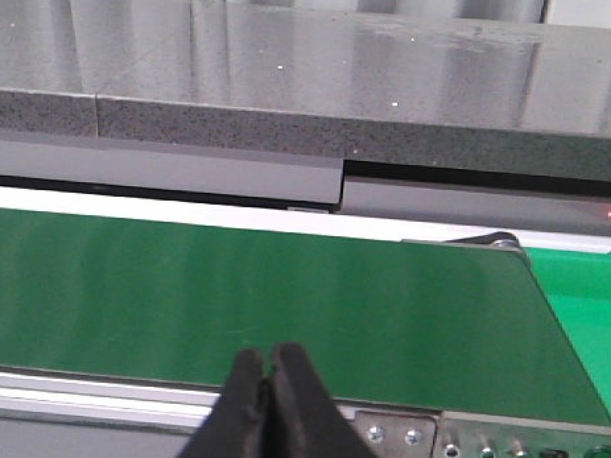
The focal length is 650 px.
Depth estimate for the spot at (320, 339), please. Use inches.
12.4 in
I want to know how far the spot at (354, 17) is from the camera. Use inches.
40.7 in
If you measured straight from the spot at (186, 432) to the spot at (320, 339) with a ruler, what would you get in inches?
3.0 in
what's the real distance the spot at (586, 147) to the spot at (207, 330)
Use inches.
15.5 in
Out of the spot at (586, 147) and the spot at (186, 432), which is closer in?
the spot at (186, 432)
